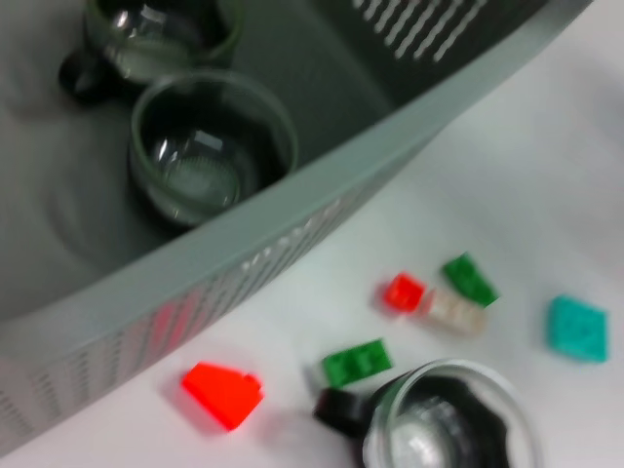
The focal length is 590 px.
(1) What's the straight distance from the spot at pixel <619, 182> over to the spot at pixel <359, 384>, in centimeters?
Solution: 25.6 cm
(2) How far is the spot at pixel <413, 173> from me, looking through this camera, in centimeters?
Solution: 36.5 cm
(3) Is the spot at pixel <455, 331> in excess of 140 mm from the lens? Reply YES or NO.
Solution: YES
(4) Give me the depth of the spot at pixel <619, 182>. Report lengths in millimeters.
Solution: 421 mm
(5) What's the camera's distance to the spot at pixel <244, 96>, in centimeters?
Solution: 29.5 cm
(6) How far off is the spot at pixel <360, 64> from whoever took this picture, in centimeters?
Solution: 37.9 cm
